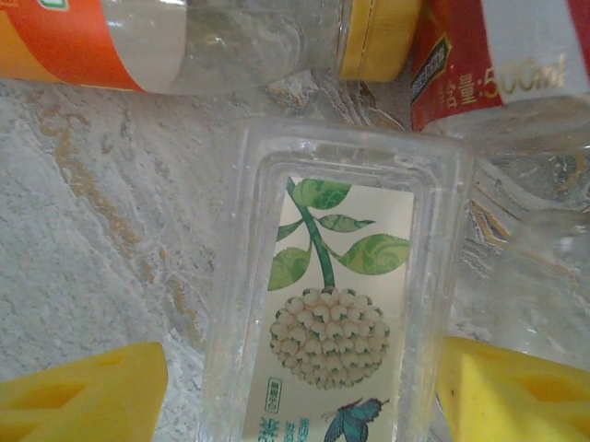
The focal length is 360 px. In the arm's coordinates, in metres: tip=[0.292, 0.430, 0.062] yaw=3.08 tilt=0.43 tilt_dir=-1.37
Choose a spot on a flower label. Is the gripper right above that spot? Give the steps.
Flower label: at (336, 304)
Where the gripper would land: (300, 357)
Gap right in the picture ≈ 0.010 m
Gap up in the picture ≈ 0.019 m
Picture right, in the arm's axes = (cos(yaw), sin(yaw)) = (cos(3.08), sin(3.08)) = (-0.998, 0.062)
Picture up, in the arm's axes = (-sin(yaw), cos(yaw)) = (-0.062, -0.998)
Move = gap right × picture right + gap up × picture up = 0.010 × (-0.998, 0.062) + 0.019 × (-0.062, -0.998) = (-0.011, -0.018) m
New position = tip + move = (0.292, 0.430) + (-0.011, -0.018) = (0.281, 0.412) m
Distance to move = √((-0.011)² + (-0.018)²) = 0.021 m
Lined up (within 0.02 m)? 0.021 ≥ 0.02, so no
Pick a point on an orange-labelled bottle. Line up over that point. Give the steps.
Orange-labelled bottle: at (138, 41)
Where the gripper would land: (300, 357)
Gap right in the picture ≈ -0.037 m
Gap up in the picture ≈ 0.081 m
Picture right, in the arm's axes = (cos(yaw), sin(yaw)) = (cos(3.08), sin(3.08)) = (-0.998, 0.062)
Picture up, in the arm's axes = (-sin(yaw), cos(yaw)) = (-0.062, -0.998)
Move = gap right × picture right + gap up × picture up = -0.037 × (-0.998, 0.062) + 0.081 × (-0.062, -0.998) = (0.032, -0.083) m
New position = tip + move = (0.292, 0.430) + (0.032, -0.083) = (0.324, 0.347) m
Distance to move = √(0.032² + (-0.083)²) = 0.089 m
Lined up already (within 0.02 m)? 0.089 ≥ 0.02, so no
